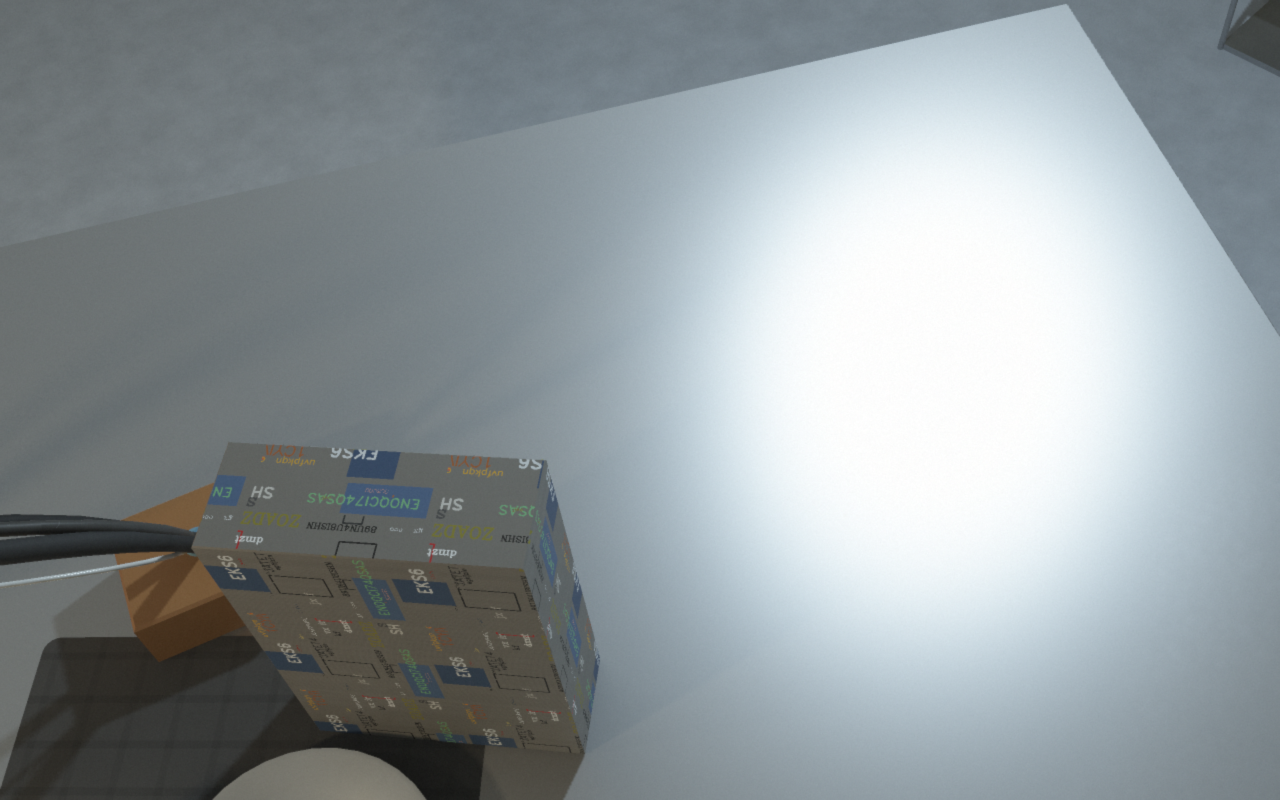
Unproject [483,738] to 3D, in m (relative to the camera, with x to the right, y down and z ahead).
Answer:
(-0.093, 0.200, 0.840)

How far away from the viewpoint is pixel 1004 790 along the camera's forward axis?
0.804 metres

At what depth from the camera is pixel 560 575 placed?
2.432 ft

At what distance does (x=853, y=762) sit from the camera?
0.822m

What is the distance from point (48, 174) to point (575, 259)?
5.443 ft

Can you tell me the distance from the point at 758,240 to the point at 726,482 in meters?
0.214

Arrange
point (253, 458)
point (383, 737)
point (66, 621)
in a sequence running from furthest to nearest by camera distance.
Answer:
point (66, 621), point (383, 737), point (253, 458)

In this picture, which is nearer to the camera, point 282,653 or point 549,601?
point 549,601

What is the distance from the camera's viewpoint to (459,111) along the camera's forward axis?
7.853 feet

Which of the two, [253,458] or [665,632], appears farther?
[665,632]

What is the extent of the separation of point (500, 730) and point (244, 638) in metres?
0.194

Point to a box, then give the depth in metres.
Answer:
[408, 591], 0.691 metres

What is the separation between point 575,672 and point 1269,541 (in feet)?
1.438

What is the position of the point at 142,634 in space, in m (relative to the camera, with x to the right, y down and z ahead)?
(-0.305, 0.144, 0.872)

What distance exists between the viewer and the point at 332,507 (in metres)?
0.688

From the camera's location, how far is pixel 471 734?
837 millimetres

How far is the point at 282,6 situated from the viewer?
260.3cm

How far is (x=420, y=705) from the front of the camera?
0.810 meters
